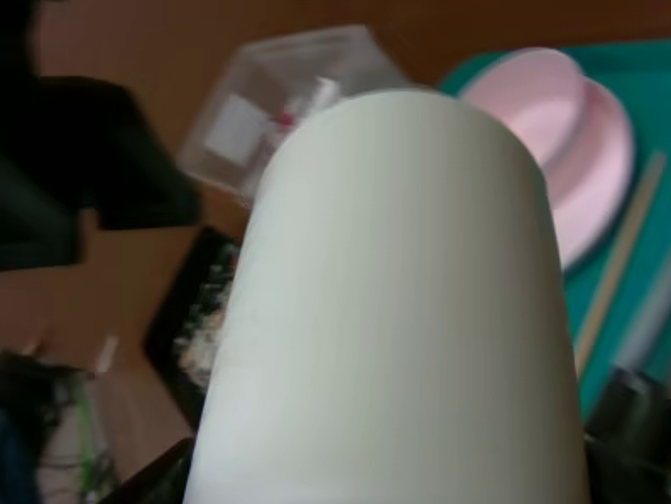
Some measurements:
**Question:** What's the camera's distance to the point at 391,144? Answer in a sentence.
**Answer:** From where the picture was taken, the point at 391,144 is about 96 millimeters away.

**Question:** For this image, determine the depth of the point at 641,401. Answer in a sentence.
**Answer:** The depth at the point at 641,401 is 204 millimeters.

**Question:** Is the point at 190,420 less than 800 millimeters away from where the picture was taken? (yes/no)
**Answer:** yes

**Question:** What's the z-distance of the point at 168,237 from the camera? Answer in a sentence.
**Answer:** The distance between the lens and the point at 168,237 is 912 millimeters.

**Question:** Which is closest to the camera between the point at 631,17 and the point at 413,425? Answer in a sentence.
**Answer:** Looking at the point at 631,17 and the point at 413,425, what sits nearer the lens is the point at 413,425.

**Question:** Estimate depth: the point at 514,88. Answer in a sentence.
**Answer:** The camera sees the point at 514,88 at a depth of 398 millimeters.

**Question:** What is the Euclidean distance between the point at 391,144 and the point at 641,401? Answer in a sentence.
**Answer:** Between the point at 391,144 and the point at 641,401, the distance is 173 millimeters.

